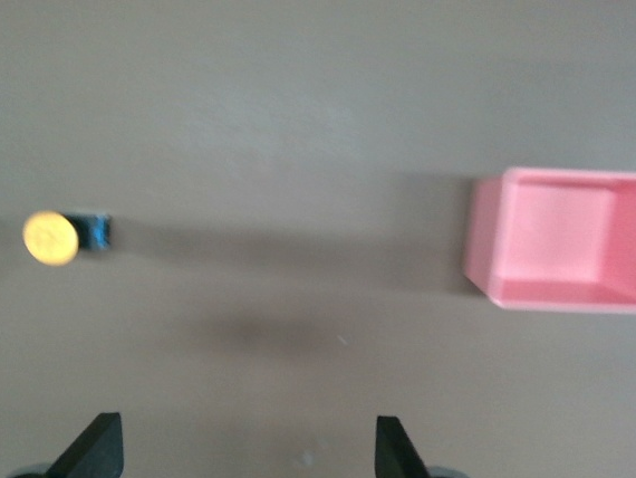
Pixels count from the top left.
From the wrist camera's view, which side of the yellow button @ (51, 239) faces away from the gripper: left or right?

Left

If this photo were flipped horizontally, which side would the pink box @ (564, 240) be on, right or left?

Left

